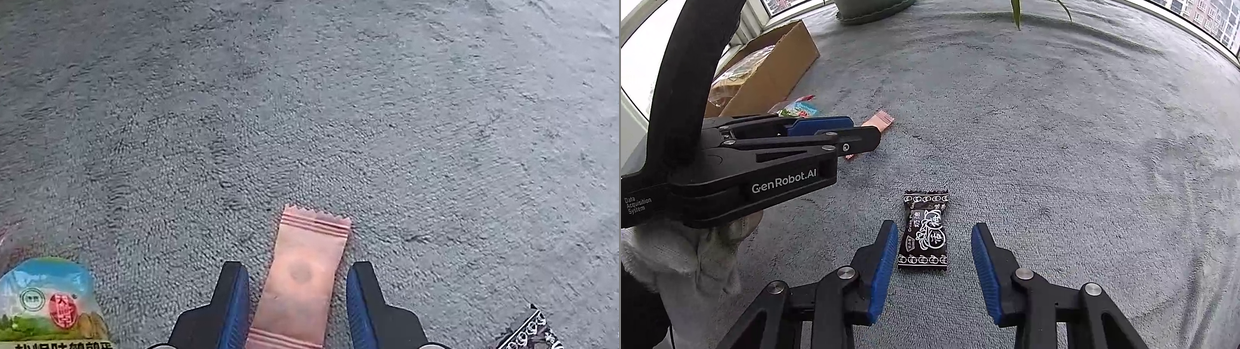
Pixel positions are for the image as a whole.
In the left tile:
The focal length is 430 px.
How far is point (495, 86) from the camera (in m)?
0.190
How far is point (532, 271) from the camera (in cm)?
14.1
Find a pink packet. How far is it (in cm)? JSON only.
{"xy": [300, 294], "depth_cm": 12.5}
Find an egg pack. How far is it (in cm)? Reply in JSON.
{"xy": [52, 322], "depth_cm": 9.2}
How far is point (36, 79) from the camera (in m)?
0.152
